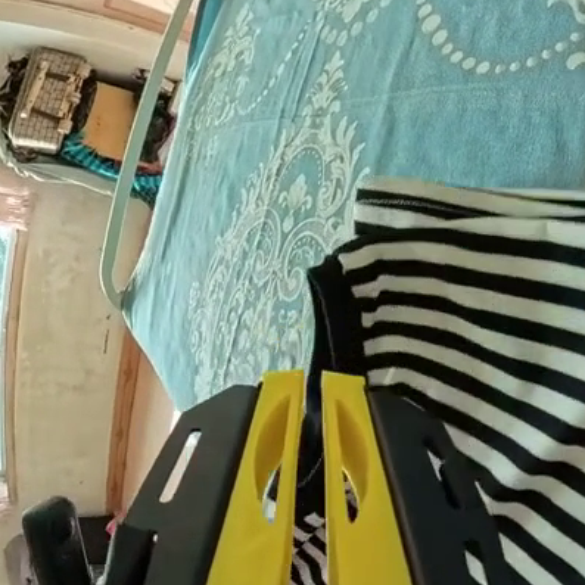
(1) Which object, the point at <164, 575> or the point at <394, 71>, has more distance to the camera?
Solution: the point at <394, 71>
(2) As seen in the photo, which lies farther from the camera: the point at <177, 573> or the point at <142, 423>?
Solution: the point at <142, 423>
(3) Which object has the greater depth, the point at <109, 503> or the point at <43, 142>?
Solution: the point at <109, 503>
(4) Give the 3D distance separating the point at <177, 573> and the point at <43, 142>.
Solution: 7.2 feet
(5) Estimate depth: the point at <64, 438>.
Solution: 9.4 feet
